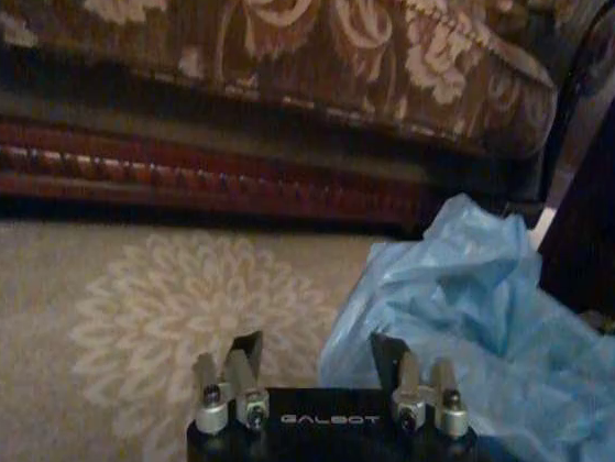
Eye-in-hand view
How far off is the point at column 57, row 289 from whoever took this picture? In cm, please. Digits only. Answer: 52.2
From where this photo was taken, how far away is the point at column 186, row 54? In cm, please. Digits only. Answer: 47.9
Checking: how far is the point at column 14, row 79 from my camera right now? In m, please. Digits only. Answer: 0.472
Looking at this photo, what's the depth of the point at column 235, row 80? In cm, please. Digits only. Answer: 52.5
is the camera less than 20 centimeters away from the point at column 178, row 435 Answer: no
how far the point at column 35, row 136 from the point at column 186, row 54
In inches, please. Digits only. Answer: 9.4
